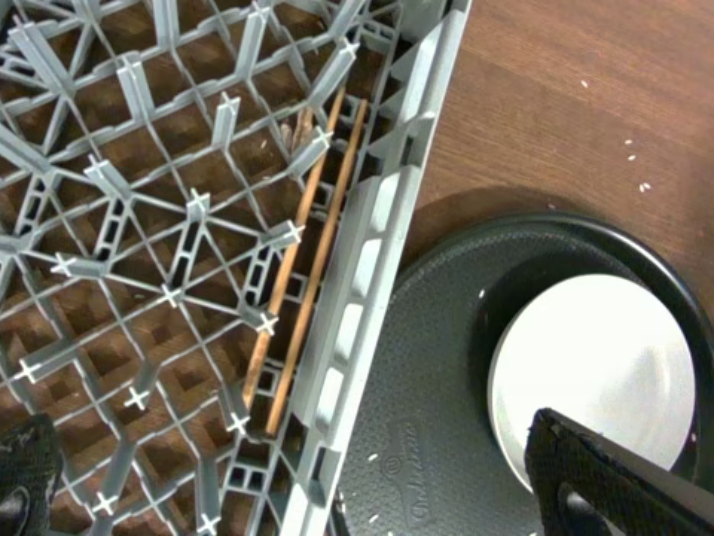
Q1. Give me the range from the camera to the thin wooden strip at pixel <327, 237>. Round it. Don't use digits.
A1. thirty-four centimetres

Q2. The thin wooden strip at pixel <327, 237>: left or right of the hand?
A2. right

